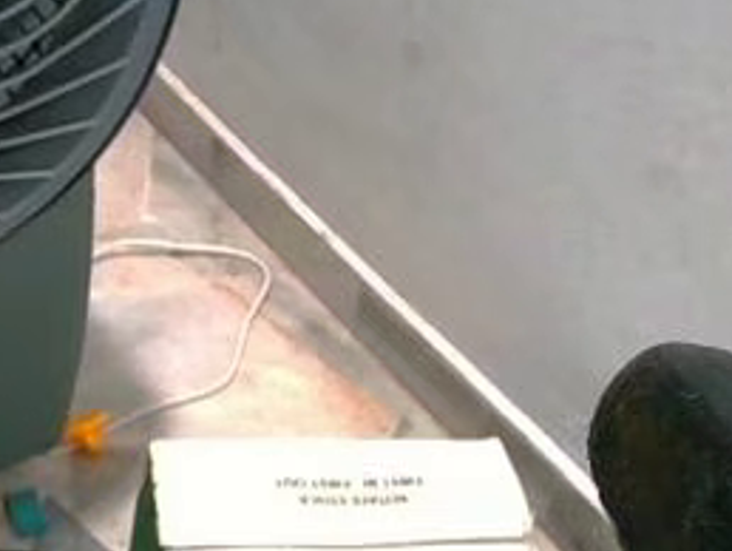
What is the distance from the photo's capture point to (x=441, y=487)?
2.854 ft

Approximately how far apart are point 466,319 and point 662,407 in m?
0.98

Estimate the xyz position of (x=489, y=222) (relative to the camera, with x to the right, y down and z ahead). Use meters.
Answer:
(0.101, -0.042, 1.010)

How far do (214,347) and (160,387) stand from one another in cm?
7.8

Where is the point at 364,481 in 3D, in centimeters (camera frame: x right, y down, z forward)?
(-0.2, 15.5, 86.1)

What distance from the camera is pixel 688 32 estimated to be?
2.636 feet

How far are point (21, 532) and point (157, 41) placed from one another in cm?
72.5

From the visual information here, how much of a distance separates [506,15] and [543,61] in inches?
1.87

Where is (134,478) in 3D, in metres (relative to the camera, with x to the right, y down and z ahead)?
(-0.217, 0.192, 1.054)

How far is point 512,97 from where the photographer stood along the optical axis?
943 millimetres

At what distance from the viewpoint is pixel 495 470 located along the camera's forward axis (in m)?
0.89

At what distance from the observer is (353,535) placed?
0.83 meters

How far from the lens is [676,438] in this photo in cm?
9.0

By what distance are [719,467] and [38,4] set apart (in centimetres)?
31.2

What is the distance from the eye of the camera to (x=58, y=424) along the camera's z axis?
97.5 centimetres

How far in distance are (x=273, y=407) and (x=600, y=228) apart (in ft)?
1.26

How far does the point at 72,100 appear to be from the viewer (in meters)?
0.37

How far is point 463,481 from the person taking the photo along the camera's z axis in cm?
87.7
